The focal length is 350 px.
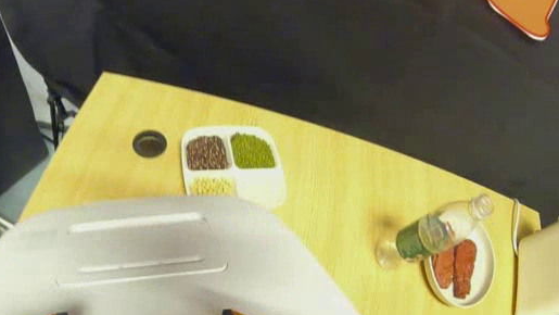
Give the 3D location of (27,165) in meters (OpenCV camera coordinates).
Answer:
(-0.891, 0.020, 1.003)

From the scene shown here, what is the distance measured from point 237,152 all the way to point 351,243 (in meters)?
0.255

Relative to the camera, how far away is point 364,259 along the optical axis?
548mm

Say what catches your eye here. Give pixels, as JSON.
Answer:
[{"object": "white rice cooker lid", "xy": [144, 277]}]

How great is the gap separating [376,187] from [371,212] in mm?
62

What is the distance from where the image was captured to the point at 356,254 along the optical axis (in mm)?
548

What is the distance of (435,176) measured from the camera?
2.396ft

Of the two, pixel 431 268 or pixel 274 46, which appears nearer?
pixel 431 268

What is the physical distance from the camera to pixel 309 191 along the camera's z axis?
0.590 m

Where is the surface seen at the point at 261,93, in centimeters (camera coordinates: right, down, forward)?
(-3.4, -15.1, 73.0)

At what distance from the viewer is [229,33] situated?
1.996 ft

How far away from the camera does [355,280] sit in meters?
0.519

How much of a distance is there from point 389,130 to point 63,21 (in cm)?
78.2

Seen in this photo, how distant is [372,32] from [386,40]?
3.0 centimetres

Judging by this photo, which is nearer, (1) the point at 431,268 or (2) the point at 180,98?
(1) the point at 431,268

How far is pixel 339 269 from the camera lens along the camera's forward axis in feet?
1.713

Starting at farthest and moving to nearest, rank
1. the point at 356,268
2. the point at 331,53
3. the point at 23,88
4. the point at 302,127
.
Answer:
the point at 23,88, the point at 302,127, the point at 331,53, the point at 356,268

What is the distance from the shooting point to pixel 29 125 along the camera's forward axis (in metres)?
0.930
